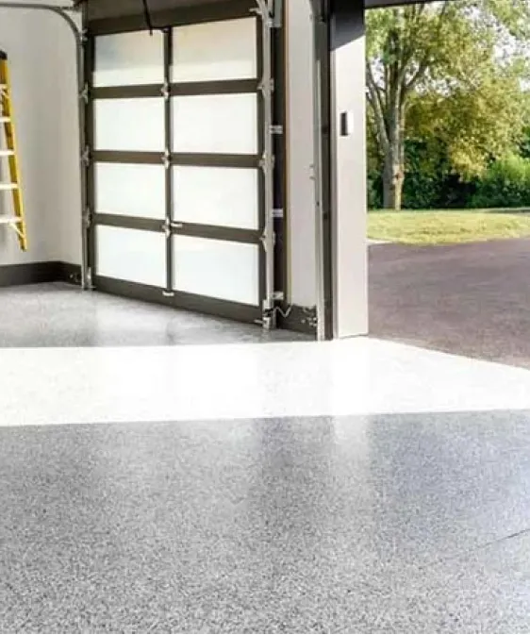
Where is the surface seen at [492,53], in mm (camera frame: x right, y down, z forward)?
(2945, -3415, 15047)

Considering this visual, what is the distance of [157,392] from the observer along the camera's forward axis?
5.88 m

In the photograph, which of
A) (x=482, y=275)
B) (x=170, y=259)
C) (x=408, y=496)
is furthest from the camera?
(x=482, y=275)

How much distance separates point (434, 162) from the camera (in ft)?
51.9

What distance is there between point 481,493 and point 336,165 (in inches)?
132

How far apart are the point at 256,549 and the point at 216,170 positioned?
192 inches

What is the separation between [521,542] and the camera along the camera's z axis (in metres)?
3.68

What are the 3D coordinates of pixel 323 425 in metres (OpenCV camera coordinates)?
(0.26, 0.48, 5.23)

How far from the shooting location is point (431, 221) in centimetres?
1508

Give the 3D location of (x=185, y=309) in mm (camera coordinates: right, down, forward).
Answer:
(-585, -62, 8539)

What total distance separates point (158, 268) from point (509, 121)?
7993 mm

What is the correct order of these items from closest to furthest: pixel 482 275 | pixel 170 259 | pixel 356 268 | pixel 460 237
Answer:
pixel 356 268 < pixel 170 259 < pixel 482 275 < pixel 460 237

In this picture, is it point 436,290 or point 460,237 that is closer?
point 436,290

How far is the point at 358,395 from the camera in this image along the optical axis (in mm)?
5793

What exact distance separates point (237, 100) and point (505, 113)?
8230 mm

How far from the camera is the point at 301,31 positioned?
726 centimetres

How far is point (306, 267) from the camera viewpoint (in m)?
7.49

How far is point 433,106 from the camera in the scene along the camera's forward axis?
15492 mm

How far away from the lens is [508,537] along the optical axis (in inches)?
147

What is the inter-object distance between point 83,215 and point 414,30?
7.12 metres

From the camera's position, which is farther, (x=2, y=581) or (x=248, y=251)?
(x=248, y=251)

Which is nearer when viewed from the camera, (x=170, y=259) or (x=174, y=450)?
(x=174, y=450)

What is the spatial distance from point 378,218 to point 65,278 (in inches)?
243
